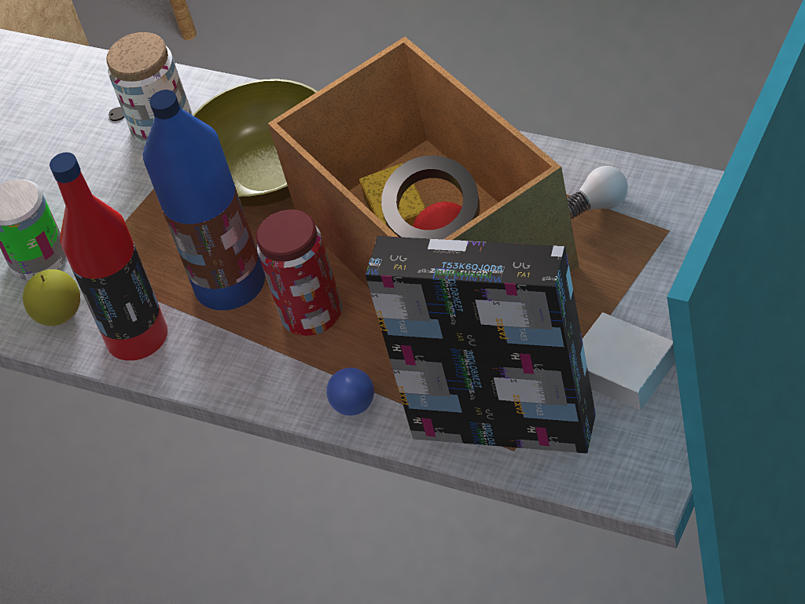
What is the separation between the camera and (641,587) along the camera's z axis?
3091 mm

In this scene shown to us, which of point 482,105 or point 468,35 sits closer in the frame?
point 482,105

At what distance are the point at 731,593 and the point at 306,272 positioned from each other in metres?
0.588

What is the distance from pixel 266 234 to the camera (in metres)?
2.464

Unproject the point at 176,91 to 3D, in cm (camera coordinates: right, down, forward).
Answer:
(-28.5, -26.5, 275.7)

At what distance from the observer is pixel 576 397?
2.299 meters

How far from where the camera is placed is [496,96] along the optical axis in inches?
148.52

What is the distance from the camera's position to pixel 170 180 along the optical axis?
2432 millimetres

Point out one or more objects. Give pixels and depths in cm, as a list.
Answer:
- bulb (599, 191): 256.3 cm

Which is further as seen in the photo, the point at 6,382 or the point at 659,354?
the point at 6,382

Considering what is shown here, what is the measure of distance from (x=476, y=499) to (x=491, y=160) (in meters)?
0.811

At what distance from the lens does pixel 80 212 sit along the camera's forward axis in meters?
2.413

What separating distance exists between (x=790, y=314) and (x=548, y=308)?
0.300m

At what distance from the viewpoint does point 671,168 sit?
2622 mm

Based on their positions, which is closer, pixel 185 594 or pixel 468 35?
pixel 185 594

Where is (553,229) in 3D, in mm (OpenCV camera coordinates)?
(171, -82, 2478)

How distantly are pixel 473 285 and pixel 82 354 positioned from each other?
0.613 metres

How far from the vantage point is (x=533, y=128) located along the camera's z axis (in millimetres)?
3707
